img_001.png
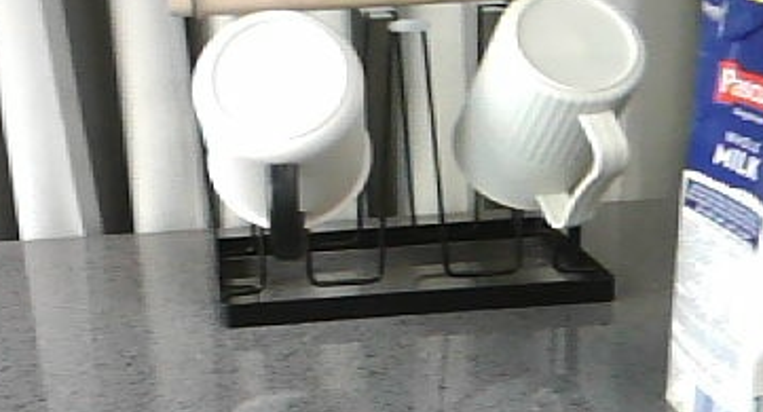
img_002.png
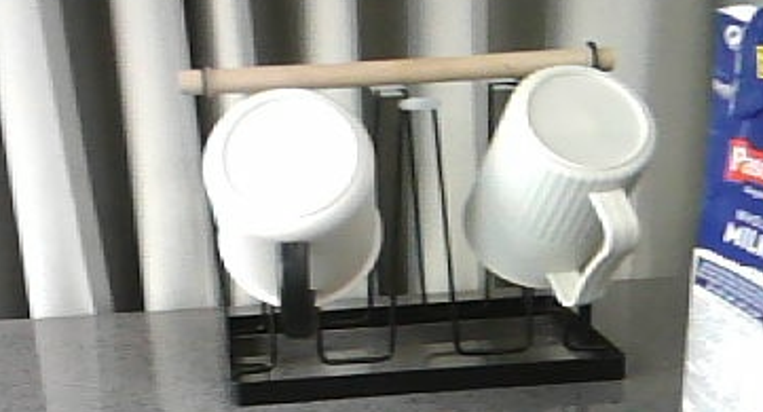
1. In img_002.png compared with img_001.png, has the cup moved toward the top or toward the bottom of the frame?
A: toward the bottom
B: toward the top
A
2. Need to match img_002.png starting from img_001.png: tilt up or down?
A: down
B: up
B
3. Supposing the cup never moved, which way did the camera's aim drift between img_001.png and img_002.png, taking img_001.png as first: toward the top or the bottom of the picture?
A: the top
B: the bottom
A
